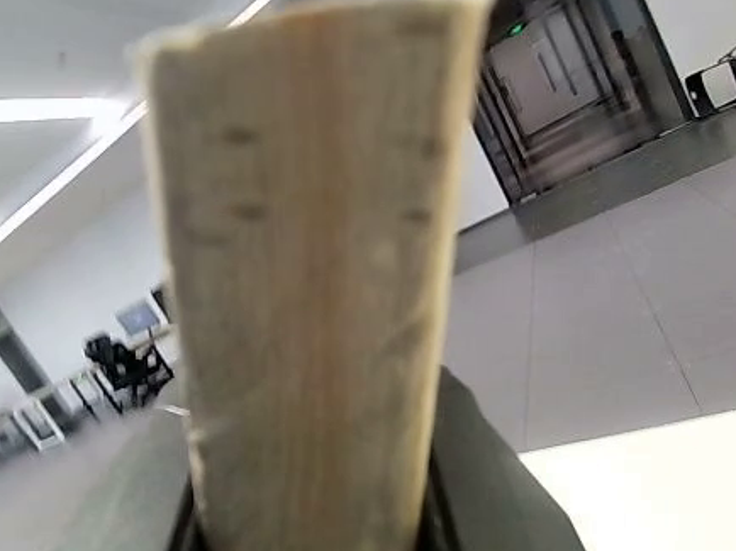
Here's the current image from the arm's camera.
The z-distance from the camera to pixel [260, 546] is 57 millimetres.
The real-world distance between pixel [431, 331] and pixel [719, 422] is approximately 447 millimetres.
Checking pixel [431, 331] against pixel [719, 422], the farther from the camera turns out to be pixel [719, 422].
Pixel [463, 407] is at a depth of 71 millimetres.
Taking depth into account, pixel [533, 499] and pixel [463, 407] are 15 millimetres apart.
